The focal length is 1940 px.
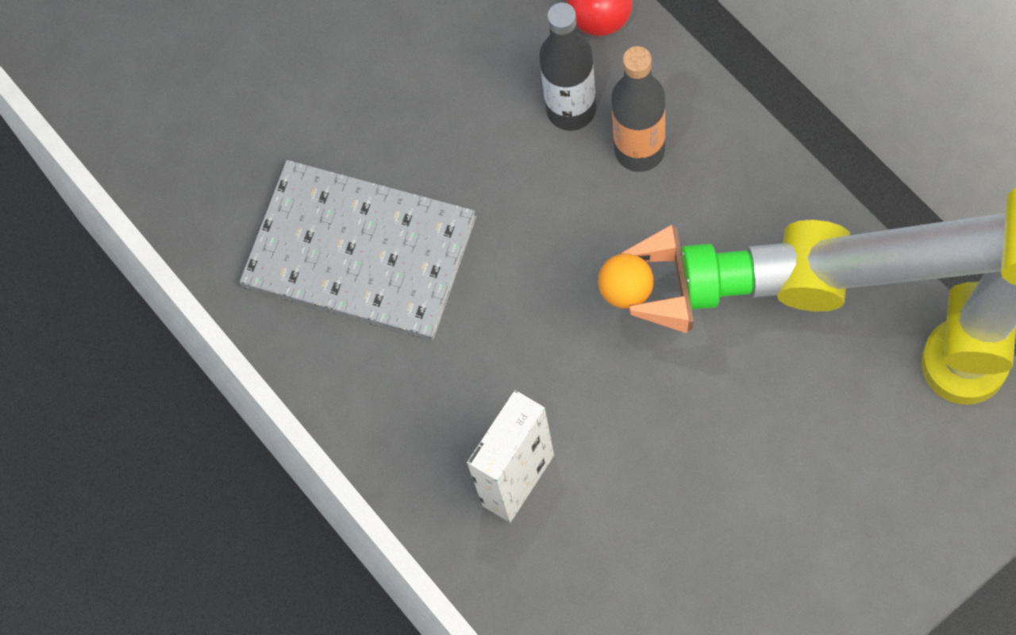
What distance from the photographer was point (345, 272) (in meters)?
2.254

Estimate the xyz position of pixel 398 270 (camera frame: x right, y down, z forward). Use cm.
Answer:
(-12.7, -5.5, 225.0)

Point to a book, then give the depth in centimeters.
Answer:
[359, 250], 226.2 centimeters

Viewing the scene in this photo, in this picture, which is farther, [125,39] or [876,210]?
[876,210]

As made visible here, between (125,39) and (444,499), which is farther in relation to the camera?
(125,39)

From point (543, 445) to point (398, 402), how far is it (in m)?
0.204

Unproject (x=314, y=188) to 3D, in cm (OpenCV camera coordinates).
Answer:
(-22.8, -15.2, 229.3)

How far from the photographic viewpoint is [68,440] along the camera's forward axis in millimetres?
3049

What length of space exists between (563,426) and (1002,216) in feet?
1.906

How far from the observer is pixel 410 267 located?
88.58 inches

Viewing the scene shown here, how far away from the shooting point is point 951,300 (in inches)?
81.28

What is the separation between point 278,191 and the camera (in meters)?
2.295

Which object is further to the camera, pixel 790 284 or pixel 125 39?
pixel 125 39

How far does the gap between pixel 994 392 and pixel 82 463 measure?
1501 millimetres

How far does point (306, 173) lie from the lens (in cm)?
230.0

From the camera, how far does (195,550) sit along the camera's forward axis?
297.3cm

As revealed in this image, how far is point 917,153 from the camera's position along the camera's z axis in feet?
9.734

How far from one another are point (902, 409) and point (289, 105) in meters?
0.814
